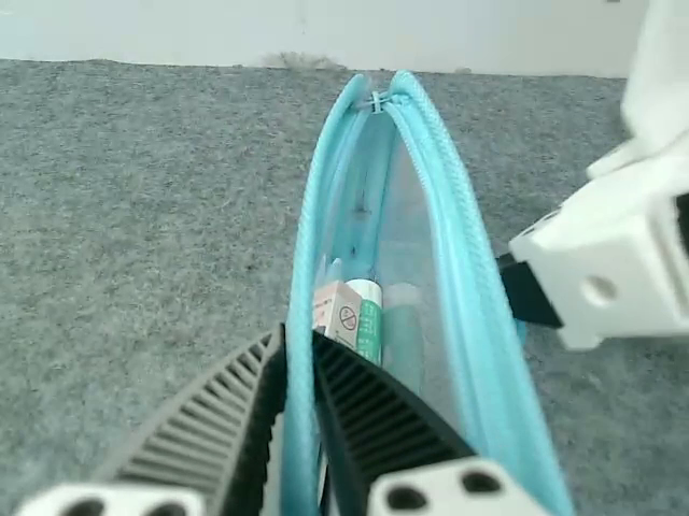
> What depth would a depth sensor at the camera report for pixel x=73, y=204, in cm? Leave out the unit.
30
> Distance of pixel x=220, y=203 from the lens, in cm? Leave out the unit.
30
> Check whether pixel x=155, y=183 lies at a greater depth than pixel x=340, y=436.
yes
> Distance, pixel x=339, y=404 to pixel x=43, y=169, in cm? Leave out the unit.
30
> Based on this photo, what's the distance between pixel x=340, y=436 and pixel x=73, y=204, in cm? Leave out the unit.
27
> Tell me the distance between the camera and pixel x=463, y=349. Report lengths in cm. Leave out the unit.
11
> Give me the difference in range between pixel x=43, y=169 and pixel x=339, y=404, the first being farther. Report lengths in cm. Leave out the unit.
21
